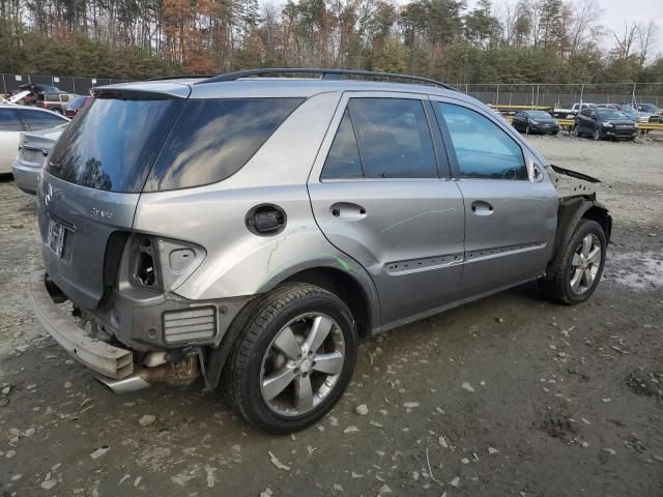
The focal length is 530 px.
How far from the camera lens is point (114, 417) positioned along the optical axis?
2.91 m

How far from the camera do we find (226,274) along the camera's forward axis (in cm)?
237

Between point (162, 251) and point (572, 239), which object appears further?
point (572, 239)

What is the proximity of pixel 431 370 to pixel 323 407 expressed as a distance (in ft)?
3.10

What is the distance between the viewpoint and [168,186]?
7.62ft

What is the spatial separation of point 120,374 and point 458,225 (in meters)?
2.12

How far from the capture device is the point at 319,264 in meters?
2.67

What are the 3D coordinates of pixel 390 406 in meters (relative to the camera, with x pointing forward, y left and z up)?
(3.07, -0.34, -0.91)

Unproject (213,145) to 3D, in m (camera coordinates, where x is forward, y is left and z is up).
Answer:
(2.46, 0.54, 0.47)

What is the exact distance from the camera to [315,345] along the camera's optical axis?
2.74 meters

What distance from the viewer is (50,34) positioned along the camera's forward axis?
6331 cm

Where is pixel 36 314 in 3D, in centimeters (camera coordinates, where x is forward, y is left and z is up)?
(285, 158, -35)

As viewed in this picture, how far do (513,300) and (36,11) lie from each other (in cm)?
8144

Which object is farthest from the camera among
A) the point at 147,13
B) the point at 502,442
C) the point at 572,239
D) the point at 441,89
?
the point at 147,13

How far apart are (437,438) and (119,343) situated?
5.49 feet

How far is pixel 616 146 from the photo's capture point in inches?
871

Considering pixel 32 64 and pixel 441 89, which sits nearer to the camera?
pixel 441 89

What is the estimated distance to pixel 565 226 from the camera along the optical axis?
436cm

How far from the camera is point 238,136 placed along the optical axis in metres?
2.54

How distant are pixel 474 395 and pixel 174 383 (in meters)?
1.78

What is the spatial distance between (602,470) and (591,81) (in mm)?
74915

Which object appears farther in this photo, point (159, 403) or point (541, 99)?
point (541, 99)

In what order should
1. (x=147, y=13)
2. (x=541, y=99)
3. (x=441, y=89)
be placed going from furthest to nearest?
1. (x=147, y=13)
2. (x=541, y=99)
3. (x=441, y=89)
